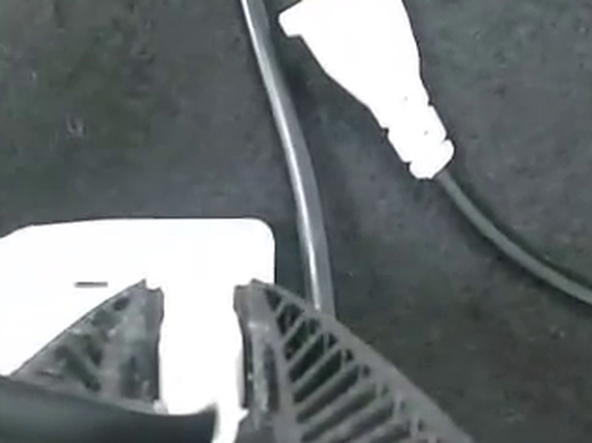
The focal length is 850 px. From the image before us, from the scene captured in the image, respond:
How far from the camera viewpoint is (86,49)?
0.522 ft

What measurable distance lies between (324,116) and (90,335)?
6.8 cm

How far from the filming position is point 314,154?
0.529 ft

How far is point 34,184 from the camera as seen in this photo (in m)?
0.161

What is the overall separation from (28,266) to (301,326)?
4.6cm

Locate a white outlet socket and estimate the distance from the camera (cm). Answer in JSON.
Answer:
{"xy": [77, 271], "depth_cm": 13.3}

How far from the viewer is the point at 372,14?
0.485 feet

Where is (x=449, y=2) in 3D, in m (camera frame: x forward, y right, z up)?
(0.160, 0.029, 0.041)

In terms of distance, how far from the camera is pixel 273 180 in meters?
0.161

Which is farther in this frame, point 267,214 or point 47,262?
point 267,214

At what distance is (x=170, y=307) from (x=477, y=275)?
0.065 m

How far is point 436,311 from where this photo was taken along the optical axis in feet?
0.536

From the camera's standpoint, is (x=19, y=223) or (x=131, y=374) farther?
(x=19, y=223)

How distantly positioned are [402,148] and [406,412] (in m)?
0.065

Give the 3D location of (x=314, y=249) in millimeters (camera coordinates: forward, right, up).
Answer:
(156, 3, -5)

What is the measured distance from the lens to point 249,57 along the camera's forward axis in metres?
0.160

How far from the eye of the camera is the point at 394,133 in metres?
0.154

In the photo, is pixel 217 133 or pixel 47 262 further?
pixel 217 133
